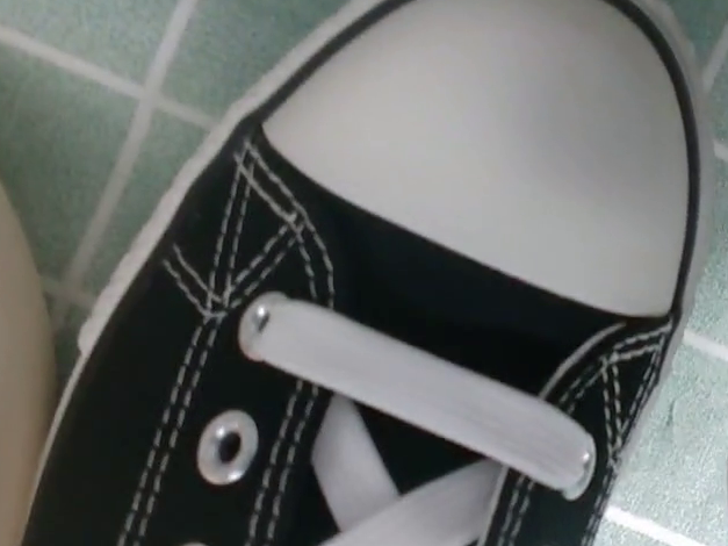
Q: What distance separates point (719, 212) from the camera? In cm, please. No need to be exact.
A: Close to 21 cm.
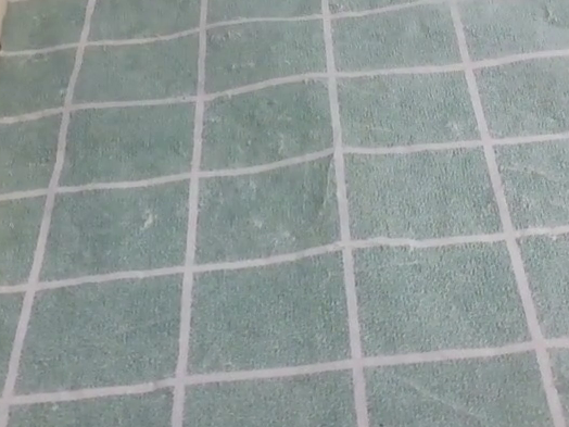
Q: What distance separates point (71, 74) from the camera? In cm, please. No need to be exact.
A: Close to 38 cm.
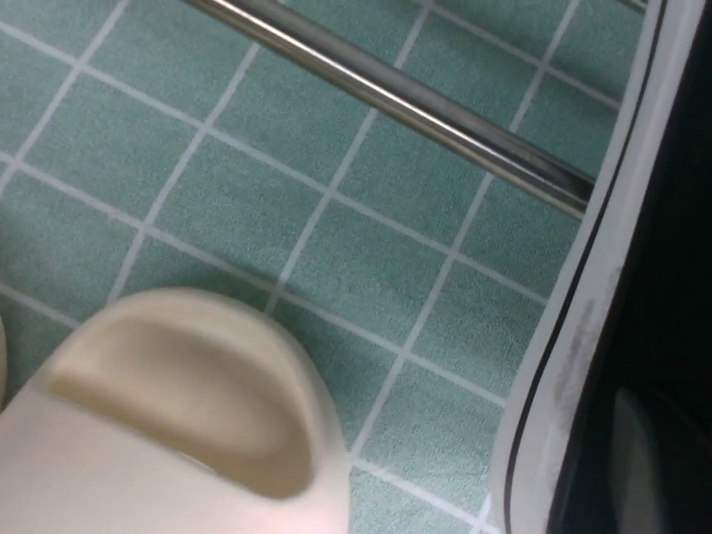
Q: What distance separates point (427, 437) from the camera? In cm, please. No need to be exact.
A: Close to 23 cm.
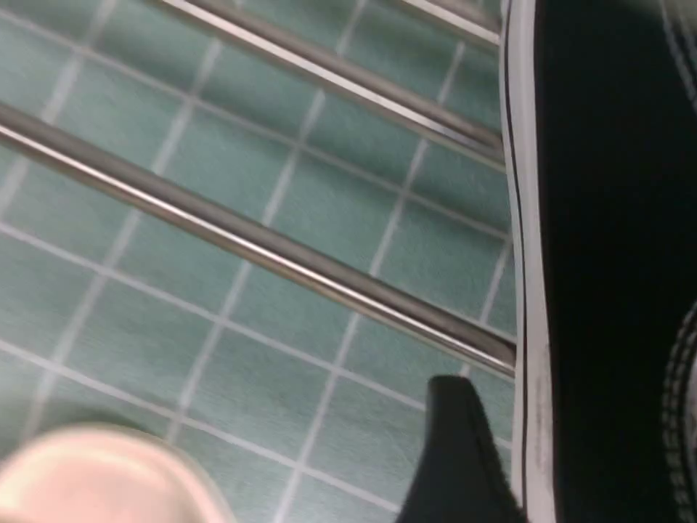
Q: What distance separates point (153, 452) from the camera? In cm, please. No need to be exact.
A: Close to 23 cm.
